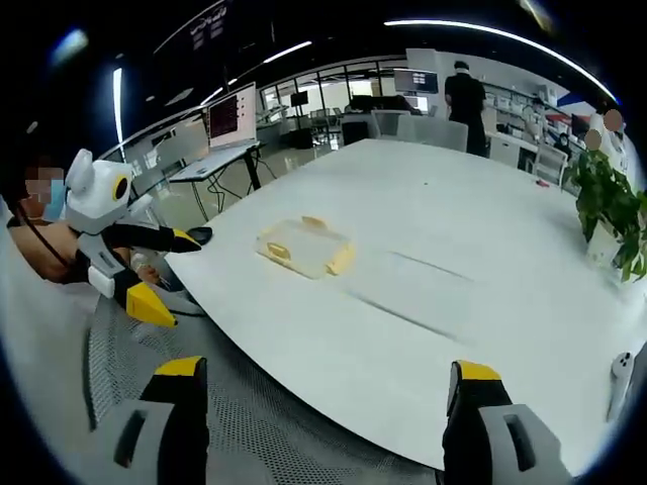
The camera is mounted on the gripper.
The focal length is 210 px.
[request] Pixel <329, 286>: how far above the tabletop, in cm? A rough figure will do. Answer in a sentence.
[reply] It's 0cm up.
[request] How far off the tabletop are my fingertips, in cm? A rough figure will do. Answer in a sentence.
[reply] The tips are 11cm up.
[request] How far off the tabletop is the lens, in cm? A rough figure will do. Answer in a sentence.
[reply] It's 24cm up.
